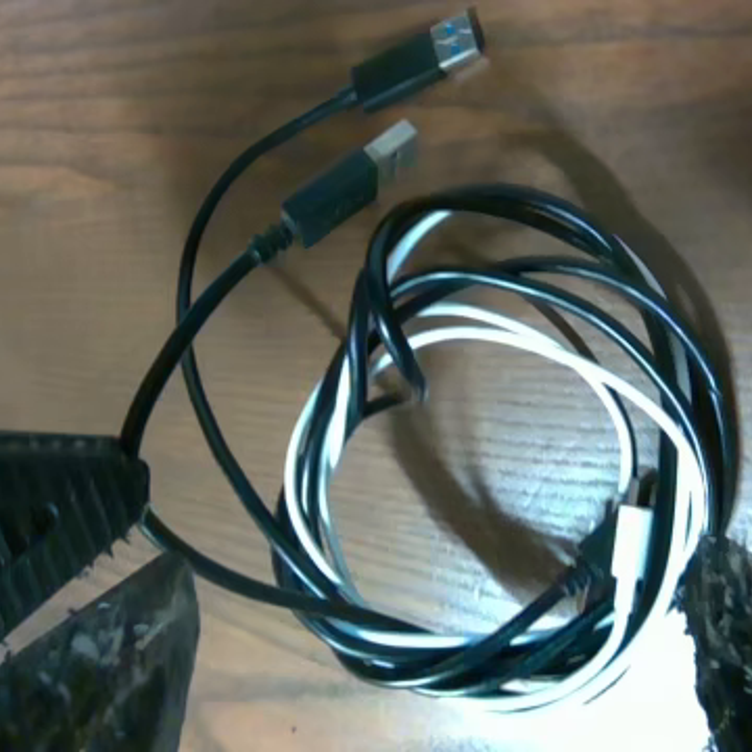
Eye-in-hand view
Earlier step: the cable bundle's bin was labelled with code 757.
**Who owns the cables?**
The photo can't tell me that.

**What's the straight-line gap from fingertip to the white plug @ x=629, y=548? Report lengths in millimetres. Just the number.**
84

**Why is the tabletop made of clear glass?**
It isn't clear glass; the surface has a brown wood-grain look.

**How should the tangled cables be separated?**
Loosen the loops gently and avoid yanking on the connectors.

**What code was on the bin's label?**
Code 757.

